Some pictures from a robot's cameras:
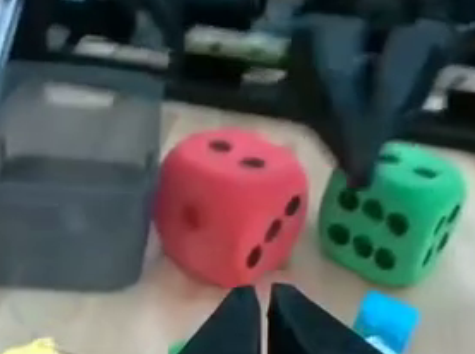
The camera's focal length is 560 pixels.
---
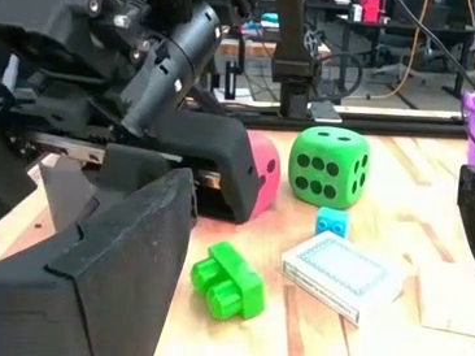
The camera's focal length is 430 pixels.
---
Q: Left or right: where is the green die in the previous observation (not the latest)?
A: right
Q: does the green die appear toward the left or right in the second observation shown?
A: right
